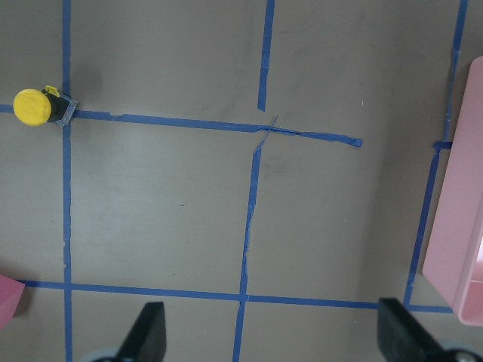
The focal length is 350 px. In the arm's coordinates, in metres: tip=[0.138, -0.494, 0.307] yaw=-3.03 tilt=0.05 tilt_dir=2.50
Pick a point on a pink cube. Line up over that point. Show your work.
Pink cube: at (10, 288)
Where the gripper would land: (245, 194)
Gap right in the image ≈ -0.317 m
Gap up in the image ≈ -0.116 m
Image right, in the arm's axes = (cos(yaw), sin(yaw)) = (cos(-3.03), sin(-3.03)) = (-0.994, -0.111)
Image up, in the arm's axes = (-sin(yaw), cos(yaw)) = (0.111, -0.994)
Move = gap right × image right + gap up × image up = -0.317 × (-0.994, -0.111) + (-0.116) × (0.111, -0.994) = (0.302, 0.150) m
New position = tip + move = (0.138, -0.494) + (0.302, 0.150) = (0.440, -0.344) m
Distance to move = √(0.302² + 0.150²) = 0.337 m
Lined up before moving (within 0.02 m)? 0.337 ≥ 0.02, so no
